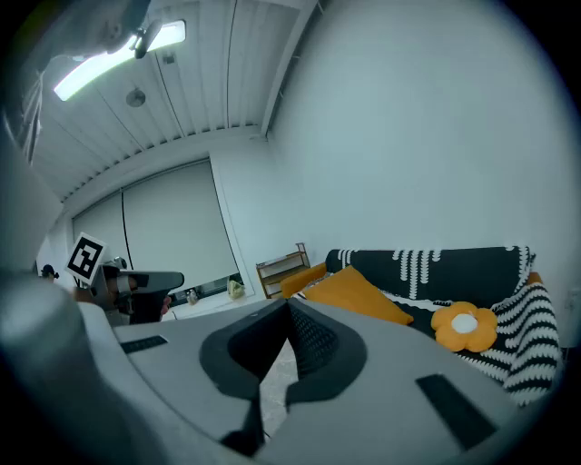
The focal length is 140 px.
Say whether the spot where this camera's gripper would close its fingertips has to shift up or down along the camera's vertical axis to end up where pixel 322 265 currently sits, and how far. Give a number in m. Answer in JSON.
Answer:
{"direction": "down", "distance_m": 0.367}

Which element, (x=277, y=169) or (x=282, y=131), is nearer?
(x=282, y=131)

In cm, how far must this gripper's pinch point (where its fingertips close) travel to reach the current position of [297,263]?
205.0

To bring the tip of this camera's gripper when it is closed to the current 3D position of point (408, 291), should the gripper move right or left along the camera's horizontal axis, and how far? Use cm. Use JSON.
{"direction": "right", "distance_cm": 75.6}

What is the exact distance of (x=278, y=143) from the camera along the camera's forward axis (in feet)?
6.812

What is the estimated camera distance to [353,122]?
858mm

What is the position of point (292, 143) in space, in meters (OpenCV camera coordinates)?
(0.043, -1.186, 1.710)

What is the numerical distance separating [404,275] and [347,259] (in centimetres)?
56.5

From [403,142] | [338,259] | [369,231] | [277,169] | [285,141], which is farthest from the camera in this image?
[277,169]

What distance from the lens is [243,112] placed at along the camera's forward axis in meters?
1.785

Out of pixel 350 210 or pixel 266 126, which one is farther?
pixel 266 126

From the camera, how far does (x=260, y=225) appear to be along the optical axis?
207.5cm

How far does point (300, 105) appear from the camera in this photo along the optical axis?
1329 mm

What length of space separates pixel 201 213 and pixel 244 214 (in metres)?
0.741

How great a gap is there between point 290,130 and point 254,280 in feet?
7.294

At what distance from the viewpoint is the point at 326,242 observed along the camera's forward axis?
1552 millimetres

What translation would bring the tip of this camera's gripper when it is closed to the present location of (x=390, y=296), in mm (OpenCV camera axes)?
(704, 413, 656)

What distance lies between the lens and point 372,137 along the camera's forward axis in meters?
0.772

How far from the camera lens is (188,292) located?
1.840 metres

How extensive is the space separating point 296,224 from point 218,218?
4.124 ft

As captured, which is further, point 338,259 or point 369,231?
point 338,259

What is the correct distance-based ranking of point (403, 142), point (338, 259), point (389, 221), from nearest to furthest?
point (403, 142), point (389, 221), point (338, 259)

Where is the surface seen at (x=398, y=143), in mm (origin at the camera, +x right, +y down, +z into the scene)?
(669, -526, 624)

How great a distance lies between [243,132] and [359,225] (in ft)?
8.046

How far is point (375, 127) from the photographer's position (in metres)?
0.723

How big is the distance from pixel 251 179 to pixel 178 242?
1574 millimetres

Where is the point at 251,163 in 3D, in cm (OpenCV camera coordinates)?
(-65.7, -110.9, 216.3)
